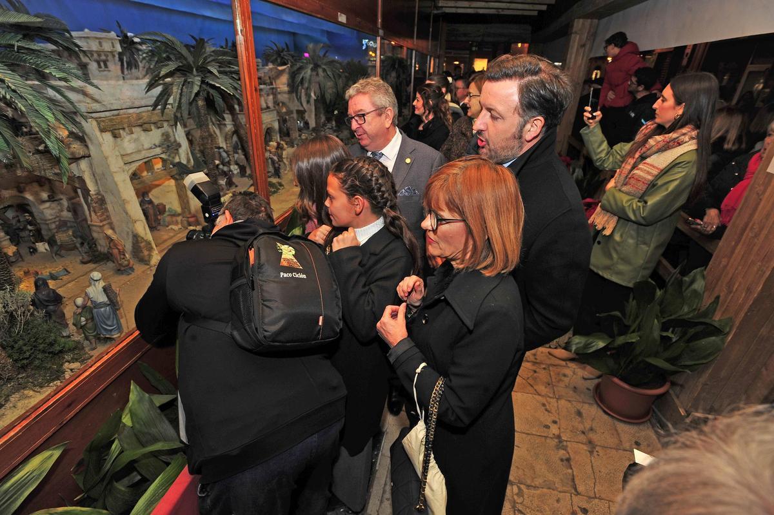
(1) Measure the terracotta plant pot near 626,399 to the striped scarf near 645,167, straight line. Answer in cm. Answer in a sentence.
Solution: The distance separating the terracotta plant pot near 626,399 and the striped scarf near 645,167 is roughly 110 cm.
(2) Range to the terracotta plant pot? Answer in cm. Answer in a sentence.
Solution: From the viewpoint of this photo, the terracotta plant pot is 213 cm away.
(3) Point 769,343 is how far from the camera? Answer in cm. Answer in a sentence.
Solution: From the viewpoint of this photo, point 769,343 is 174 cm away.
